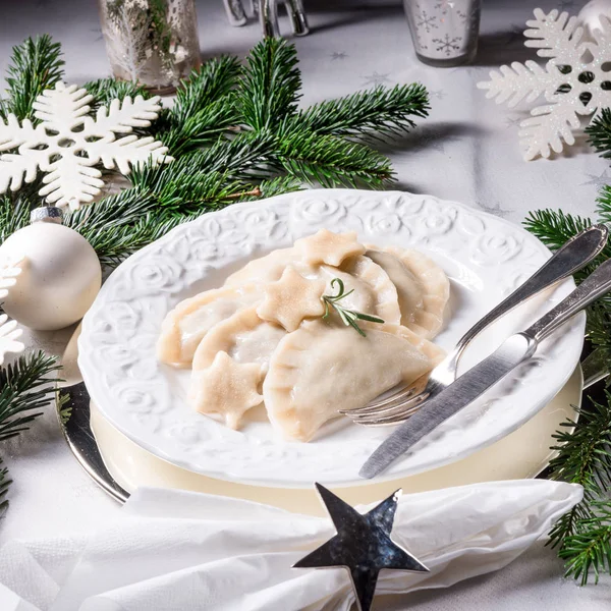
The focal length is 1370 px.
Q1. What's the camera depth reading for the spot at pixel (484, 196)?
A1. Estimated at 931 millimeters.

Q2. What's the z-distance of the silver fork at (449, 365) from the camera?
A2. Around 707 millimeters.

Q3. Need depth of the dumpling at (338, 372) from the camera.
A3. About 684 millimeters from the camera.

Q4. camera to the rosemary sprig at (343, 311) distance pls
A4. Roughly 700 millimeters.

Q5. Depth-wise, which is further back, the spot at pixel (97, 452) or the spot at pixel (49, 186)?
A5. Farther: the spot at pixel (49, 186)

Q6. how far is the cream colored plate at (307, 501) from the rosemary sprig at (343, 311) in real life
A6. It's about 104 millimeters.

